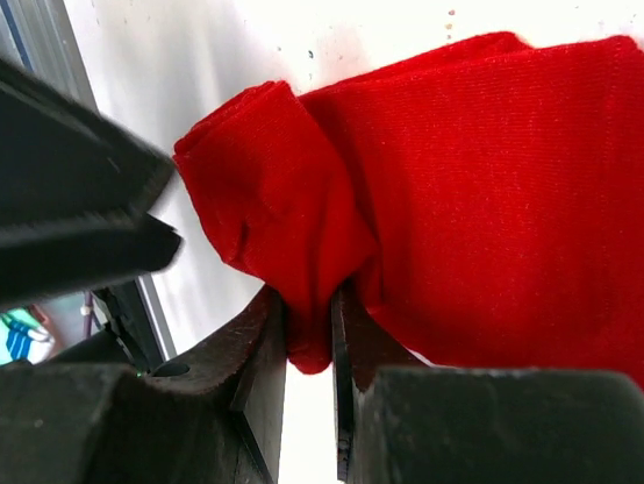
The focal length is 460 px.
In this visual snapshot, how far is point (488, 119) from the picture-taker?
0.094 m

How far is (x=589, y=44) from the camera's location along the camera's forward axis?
79 mm

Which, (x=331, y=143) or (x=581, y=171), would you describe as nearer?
(x=581, y=171)

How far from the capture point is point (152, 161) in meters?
0.083

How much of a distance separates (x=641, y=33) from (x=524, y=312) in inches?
2.39

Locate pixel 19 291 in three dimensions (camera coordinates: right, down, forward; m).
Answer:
(-0.090, 0.015, 0.135)

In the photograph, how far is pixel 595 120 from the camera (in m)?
0.081

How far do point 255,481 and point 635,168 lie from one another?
0.288 ft

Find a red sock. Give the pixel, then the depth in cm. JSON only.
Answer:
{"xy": [493, 183], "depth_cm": 9.9}

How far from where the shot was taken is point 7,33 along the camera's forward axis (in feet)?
0.940

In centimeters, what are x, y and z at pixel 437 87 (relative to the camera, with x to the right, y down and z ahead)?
(2.6, -3.4, 10.0)

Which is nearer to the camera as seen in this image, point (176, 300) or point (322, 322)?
point (322, 322)

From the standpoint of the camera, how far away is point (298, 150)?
111 mm

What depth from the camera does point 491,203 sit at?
0.332 feet

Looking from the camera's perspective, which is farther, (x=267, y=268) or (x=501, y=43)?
(x=267, y=268)

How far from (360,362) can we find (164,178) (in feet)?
0.159

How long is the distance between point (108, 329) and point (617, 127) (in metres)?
0.370

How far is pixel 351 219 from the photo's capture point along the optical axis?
0.121 m
